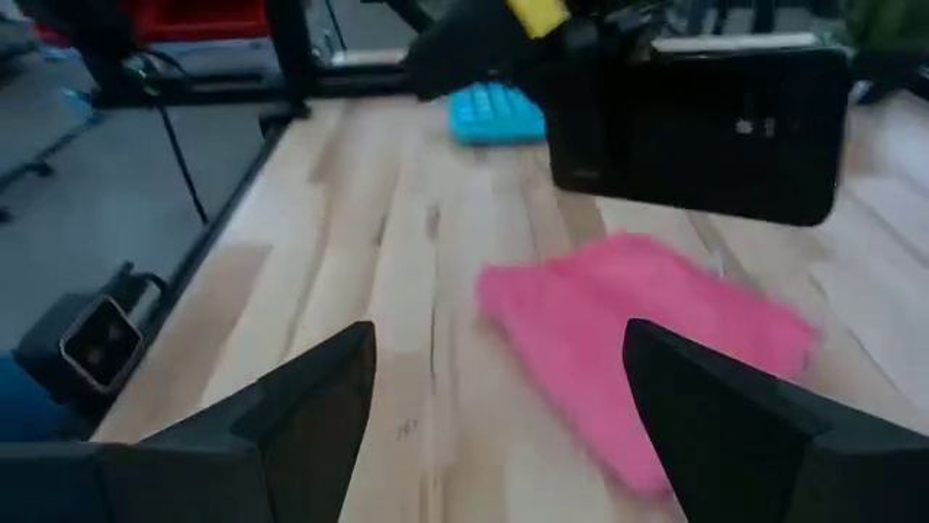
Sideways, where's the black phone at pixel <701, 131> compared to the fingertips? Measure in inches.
Right by 4.1 in.
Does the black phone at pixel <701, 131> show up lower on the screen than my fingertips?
No.
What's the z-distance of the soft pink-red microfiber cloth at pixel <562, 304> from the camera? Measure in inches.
12.0 in.
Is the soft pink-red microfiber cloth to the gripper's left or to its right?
Right.
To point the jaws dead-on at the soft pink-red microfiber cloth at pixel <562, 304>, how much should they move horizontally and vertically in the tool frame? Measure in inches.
Right by 2.2 in, down by 3.0 in.
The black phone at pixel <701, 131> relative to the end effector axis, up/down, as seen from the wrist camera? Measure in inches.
Up by 1.4 in.
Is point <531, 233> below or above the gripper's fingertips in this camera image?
Above.
